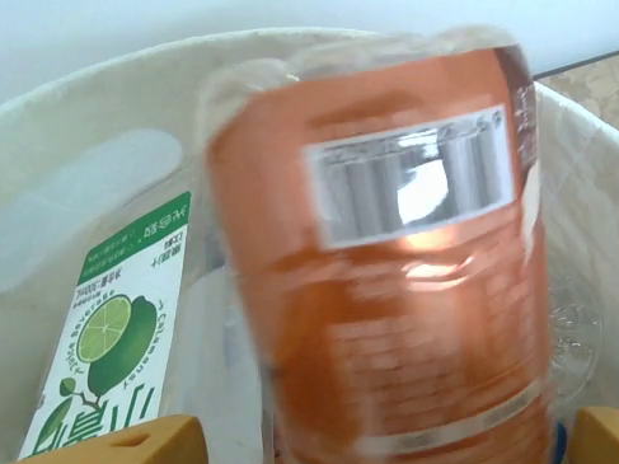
the blurred orange-labelled bottle at (385, 305) above/below tool axis (wrist cam): Up: 3.0 centimeters
TCP to the green lime label at (106, 343) along tool axis: 5.1 centimeters
distance camera to the blurred orange-labelled bottle at (385, 305): 7.7 centimeters
